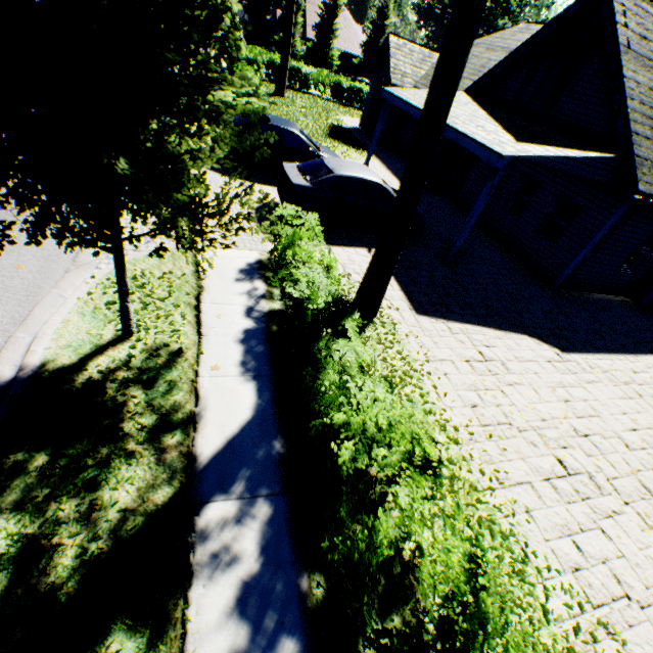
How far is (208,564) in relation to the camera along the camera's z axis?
3256 millimetres

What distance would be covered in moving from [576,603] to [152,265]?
8.26 meters

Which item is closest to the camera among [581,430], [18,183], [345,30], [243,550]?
[18,183]

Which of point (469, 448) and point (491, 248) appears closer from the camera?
point (469, 448)

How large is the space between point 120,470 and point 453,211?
1563cm

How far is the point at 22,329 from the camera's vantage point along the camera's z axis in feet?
15.4

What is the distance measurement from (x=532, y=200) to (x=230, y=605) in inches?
575

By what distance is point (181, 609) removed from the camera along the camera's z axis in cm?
297

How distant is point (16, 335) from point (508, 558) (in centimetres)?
726

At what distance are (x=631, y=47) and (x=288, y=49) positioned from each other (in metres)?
20.5

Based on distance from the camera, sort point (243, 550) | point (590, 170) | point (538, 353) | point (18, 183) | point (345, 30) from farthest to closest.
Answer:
point (345, 30) > point (590, 170) > point (538, 353) > point (243, 550) > point (18, 183)

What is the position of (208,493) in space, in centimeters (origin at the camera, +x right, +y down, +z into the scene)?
(-134, 190, 372)

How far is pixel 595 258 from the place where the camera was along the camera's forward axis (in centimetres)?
1077

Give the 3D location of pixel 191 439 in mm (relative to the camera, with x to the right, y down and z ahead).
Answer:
(-1693, 1428, 4105)

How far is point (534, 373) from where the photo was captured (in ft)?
24.1

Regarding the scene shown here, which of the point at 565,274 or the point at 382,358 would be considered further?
the point at 565,274

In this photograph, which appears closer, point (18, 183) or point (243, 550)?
point (18, 183)

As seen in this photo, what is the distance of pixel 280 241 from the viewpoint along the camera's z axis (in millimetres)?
6803

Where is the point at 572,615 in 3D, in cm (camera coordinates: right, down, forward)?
(295, 347, 390)

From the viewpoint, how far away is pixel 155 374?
4.64 meters

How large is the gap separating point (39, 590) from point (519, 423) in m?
6.88

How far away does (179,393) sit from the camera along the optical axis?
178 inches

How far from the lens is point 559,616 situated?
150 inches
